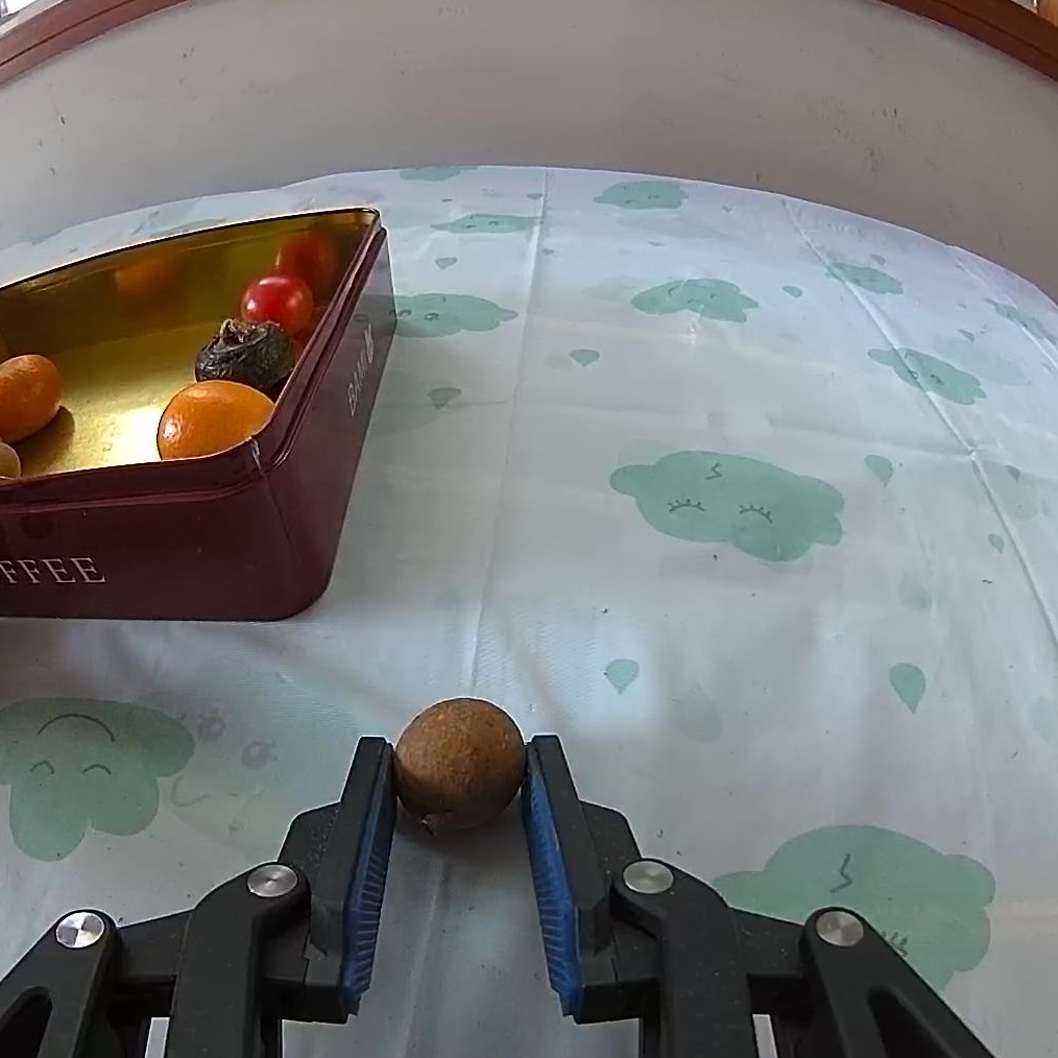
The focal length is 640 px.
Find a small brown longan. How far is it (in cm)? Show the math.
Position in the image: (457, 765)
Endpoints: (449, 699), (470, 830)
Span in the image = √((470 − 449)² + (830 − 699)²) = 133 px
Actual span ≈ 2.4 cm
Distance from the camera = focal length × actual span / span in the image = 640 × 2.4 / 133 = 11.5 cm
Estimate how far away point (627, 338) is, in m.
0.240
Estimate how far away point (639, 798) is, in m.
0.123
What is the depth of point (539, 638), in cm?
15.1
